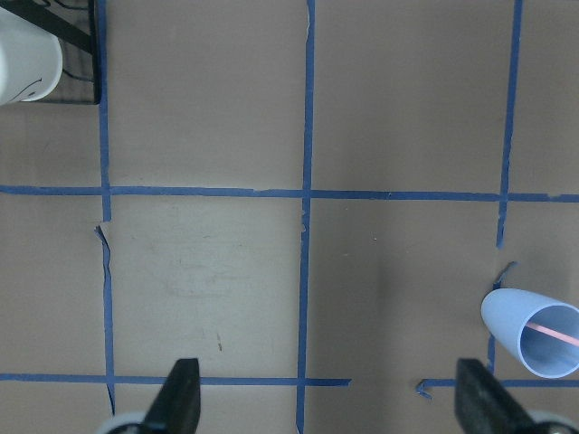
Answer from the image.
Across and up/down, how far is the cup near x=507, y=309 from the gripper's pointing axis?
Shift 8.8 inches right and 3.0 inches down.
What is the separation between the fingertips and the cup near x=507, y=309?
Distance is 15.0 inches.
